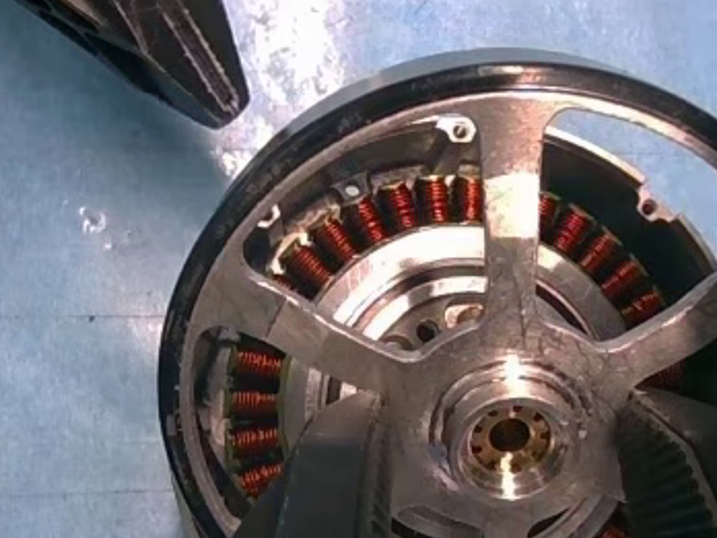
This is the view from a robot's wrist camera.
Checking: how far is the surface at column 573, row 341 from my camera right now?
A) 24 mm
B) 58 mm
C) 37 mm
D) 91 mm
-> D
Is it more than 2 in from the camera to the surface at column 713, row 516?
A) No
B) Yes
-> B
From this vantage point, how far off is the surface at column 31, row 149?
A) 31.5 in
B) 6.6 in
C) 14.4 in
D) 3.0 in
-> B
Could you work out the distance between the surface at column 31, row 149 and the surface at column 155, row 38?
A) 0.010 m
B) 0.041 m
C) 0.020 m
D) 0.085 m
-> B
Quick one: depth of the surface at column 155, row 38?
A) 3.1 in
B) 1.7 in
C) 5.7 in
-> C
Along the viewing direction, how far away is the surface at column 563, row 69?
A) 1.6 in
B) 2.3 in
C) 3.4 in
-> C
